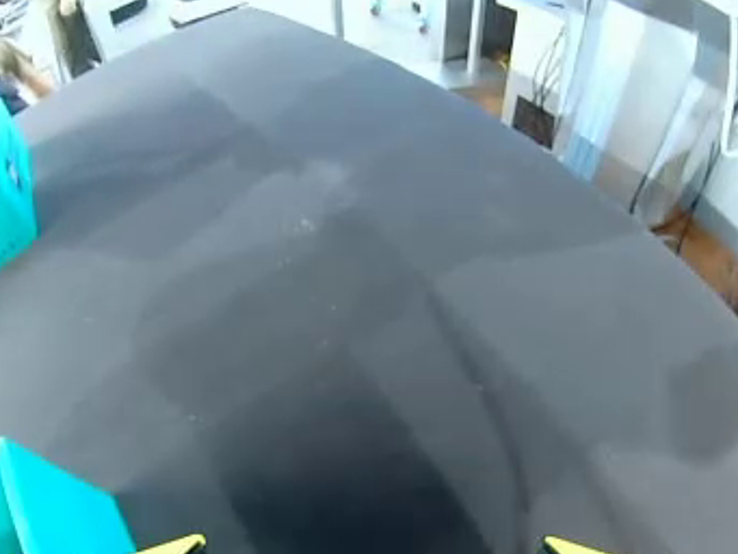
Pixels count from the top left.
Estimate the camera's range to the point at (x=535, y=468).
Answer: 32.3 centimeters
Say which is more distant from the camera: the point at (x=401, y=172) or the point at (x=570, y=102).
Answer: the point at (x=570, y=102)
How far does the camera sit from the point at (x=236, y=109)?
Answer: 68.3 centimeters
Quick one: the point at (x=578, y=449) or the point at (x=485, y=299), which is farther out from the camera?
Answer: the point at (x=485, y=299)
